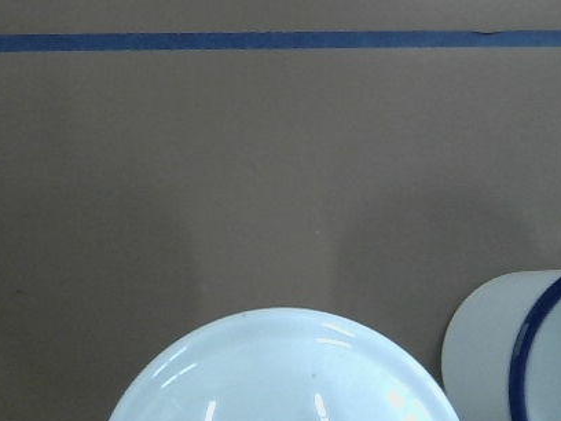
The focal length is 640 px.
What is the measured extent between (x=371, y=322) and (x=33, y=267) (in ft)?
0.59

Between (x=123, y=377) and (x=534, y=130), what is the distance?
0.852ft

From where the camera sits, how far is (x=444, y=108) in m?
0.36

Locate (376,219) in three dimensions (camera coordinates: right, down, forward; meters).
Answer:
(0.051, 0.005, 0.348)

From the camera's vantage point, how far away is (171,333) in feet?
1.09

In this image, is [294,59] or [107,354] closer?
[107,354]

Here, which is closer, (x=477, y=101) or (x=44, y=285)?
(x=44, y=285)

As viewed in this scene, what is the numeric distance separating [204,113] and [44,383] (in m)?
0.16

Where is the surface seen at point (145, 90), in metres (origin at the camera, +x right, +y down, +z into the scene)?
(-0.074, -0.066, 0.345)

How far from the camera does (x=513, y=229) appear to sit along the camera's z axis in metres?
0.35

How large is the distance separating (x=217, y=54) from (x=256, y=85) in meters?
0.03

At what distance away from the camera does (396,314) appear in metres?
0.34

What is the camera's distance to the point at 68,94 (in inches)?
13.44

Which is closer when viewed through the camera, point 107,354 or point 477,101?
point 107,354

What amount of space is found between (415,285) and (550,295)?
10.2 cm

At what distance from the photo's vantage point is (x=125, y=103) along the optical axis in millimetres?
343

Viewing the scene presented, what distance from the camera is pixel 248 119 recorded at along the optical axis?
348mm

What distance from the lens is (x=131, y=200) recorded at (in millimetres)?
338

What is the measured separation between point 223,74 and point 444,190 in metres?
0.14

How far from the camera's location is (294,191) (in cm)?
34.6

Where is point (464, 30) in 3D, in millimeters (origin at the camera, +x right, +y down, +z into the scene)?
(103, -101, 363)
